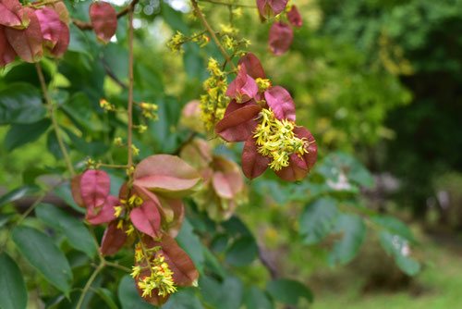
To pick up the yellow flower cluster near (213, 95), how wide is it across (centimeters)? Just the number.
1.8
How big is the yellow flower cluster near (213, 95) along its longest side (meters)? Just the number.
0.045
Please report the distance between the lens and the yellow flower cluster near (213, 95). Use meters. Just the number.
0.655
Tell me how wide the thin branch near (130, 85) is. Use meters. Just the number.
0.003
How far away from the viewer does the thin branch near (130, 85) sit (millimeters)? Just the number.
712
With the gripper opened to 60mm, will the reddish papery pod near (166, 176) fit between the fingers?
Yes
